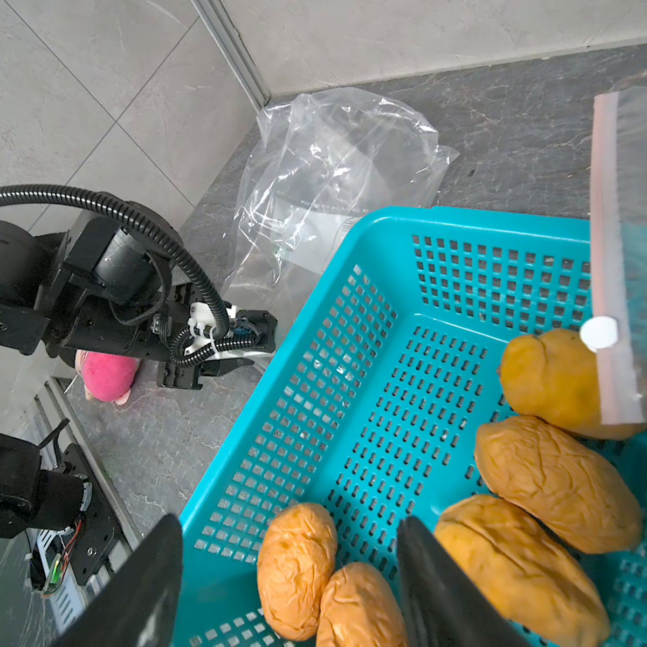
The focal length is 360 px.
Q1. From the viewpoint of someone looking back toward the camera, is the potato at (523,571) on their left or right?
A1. Left

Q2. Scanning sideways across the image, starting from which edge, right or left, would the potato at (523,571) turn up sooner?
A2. Right

